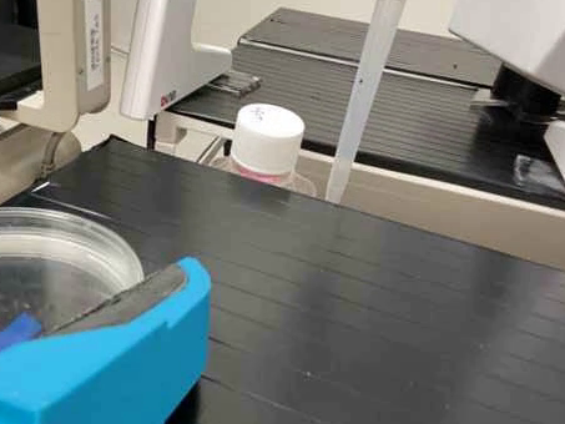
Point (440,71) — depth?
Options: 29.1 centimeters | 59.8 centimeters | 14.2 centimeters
59.8 centimeters

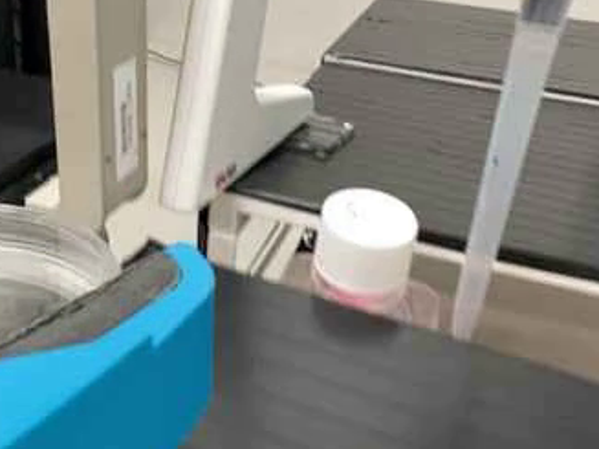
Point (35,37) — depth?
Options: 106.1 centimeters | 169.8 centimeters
106.1 centimeters

